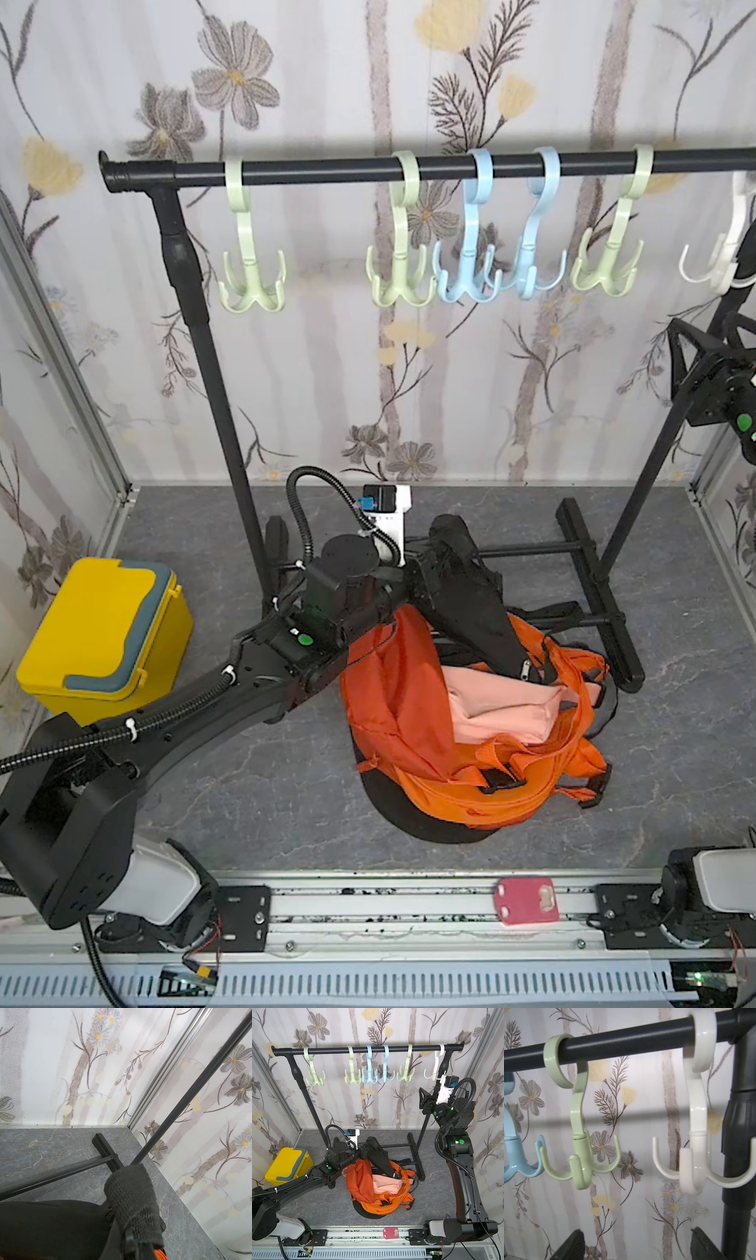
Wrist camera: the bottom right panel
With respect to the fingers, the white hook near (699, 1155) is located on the right.
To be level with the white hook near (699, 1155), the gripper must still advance 5.9 cm.
